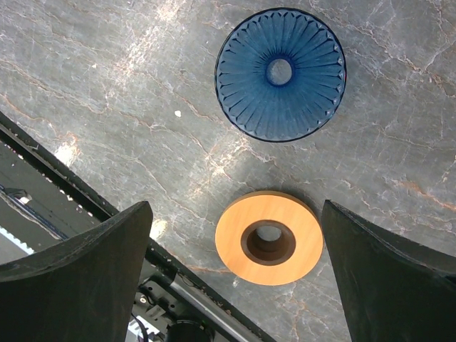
how far is the blue ribbed cone away from the gripper tips
Give it in inches. Answer in a sentence. -> The blue ribbed cone is 7.4 inches away.
